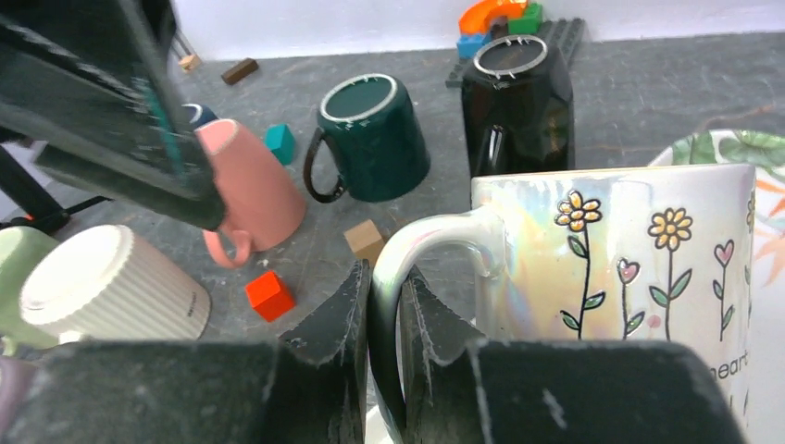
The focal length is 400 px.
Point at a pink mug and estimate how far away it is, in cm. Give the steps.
Pixel: (263, 198)
Opposite edges: (199, 127), (269, 247)
Span in pixels = sqrt((269 - 199)**2 + (247 - 127)**2) = 139 px
Actual span ~ 12.0 cm
Distance from the camera = focal length * actual span / span in pixels = 400 * 12.0 / 139 = 34.5 cm
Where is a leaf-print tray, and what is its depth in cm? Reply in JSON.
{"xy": [726, 145], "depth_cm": 28.8}
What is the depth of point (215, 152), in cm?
31.5
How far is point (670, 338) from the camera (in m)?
0.103
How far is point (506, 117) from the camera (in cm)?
26.0
